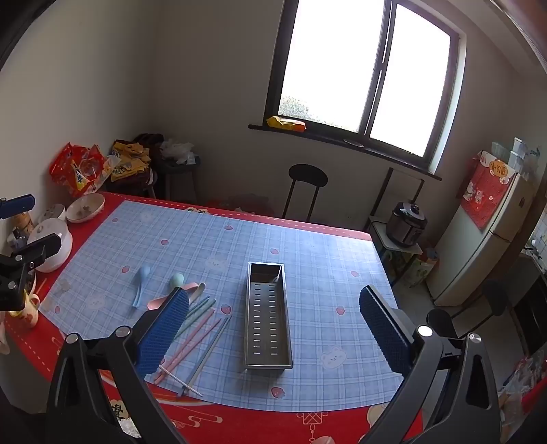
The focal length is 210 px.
Of the spot at pixel (x=343, y=238) and the spot at pixel (x=412, y=278), the one in front from the camera's view is the spot at pixel (x=343, y=238).
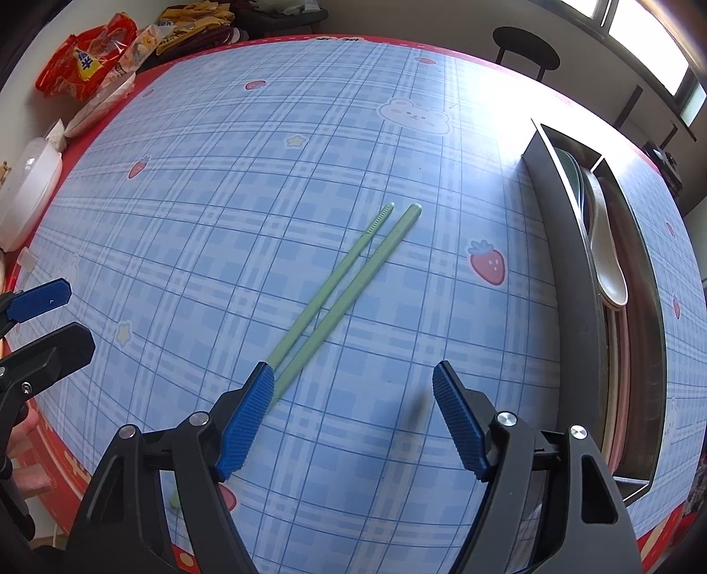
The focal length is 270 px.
Of the spot at pixel (x=356, y=409) and the spot at pixel (x=304, y=254), the one in front from the camera's view is the spot at pixel (x=356, y=409).
